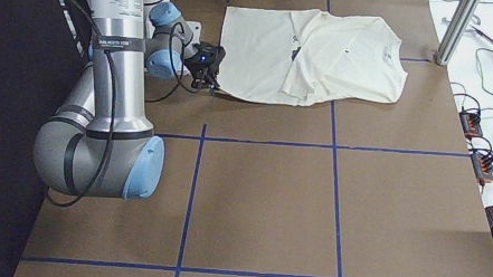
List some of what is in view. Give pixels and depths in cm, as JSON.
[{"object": "small black electronics box", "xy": [470, 121], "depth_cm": 137.7}]
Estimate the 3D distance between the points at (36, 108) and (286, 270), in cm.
80.4
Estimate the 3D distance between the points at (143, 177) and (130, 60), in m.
0.198
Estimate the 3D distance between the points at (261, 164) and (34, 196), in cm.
64.6
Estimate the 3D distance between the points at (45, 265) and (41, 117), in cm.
41.3
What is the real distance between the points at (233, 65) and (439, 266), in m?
0.891
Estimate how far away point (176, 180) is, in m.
1.165
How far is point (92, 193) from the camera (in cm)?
73.6
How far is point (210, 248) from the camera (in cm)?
105.1
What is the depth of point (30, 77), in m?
1.101
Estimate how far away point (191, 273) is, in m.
1.012
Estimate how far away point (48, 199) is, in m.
1.128
